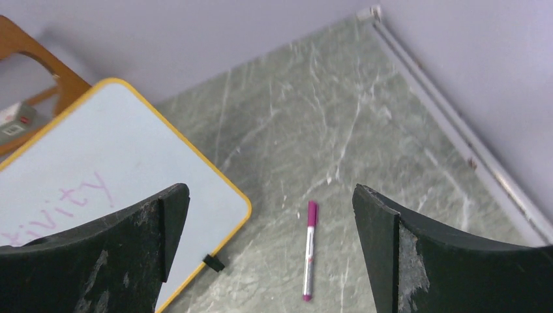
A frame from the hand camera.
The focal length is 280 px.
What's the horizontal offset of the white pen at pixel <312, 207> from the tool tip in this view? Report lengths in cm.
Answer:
5 cm right
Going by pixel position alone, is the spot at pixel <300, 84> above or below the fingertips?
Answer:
above
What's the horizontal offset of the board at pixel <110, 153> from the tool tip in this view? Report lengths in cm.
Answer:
22 cm left
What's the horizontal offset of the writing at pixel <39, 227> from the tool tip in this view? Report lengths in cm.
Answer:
30 cm left
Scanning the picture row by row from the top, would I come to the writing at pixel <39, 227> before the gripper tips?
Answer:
no
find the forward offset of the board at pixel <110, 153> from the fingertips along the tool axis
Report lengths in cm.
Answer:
16 cm
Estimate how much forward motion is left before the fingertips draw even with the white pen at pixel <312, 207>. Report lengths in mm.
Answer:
140 mm
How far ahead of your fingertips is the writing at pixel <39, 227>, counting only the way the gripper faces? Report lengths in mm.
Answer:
74 mm
